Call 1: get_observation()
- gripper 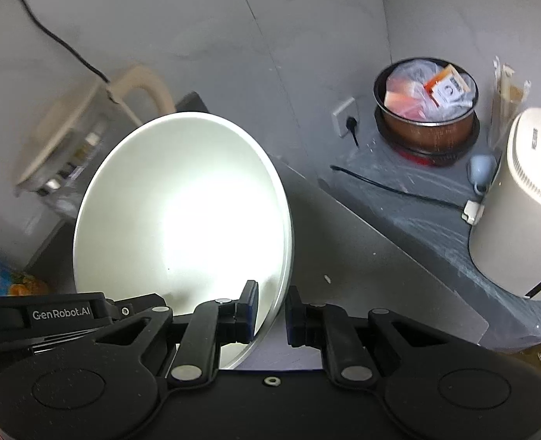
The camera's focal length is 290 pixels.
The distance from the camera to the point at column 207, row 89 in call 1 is 453 mm.
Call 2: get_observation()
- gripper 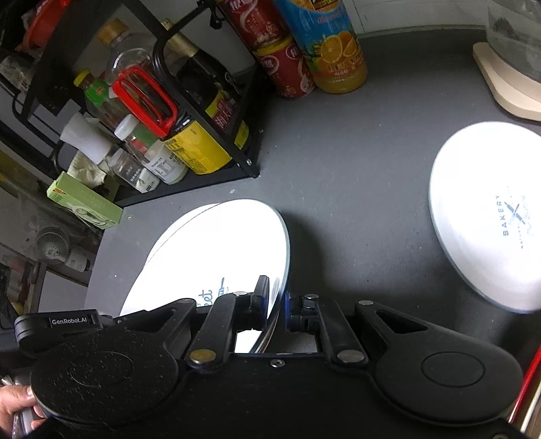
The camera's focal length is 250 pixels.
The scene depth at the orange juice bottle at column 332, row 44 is 238 mm.
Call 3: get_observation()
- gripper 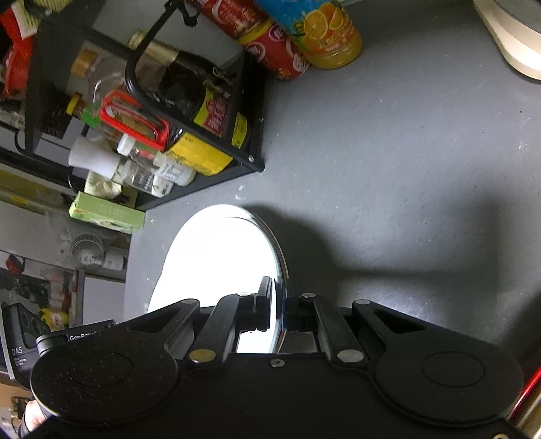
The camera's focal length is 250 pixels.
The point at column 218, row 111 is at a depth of 264 mm.
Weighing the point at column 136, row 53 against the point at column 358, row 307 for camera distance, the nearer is the point at column 358, row 307.
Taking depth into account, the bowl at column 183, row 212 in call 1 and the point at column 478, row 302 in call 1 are 510 mm apart.
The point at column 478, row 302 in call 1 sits 408 mm from the camera.
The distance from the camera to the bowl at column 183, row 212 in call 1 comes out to 184 mm.
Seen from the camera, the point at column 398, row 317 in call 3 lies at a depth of 74 mm.
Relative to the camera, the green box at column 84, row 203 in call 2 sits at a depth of 377 mm.
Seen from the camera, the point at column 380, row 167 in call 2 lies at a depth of 236 mm.
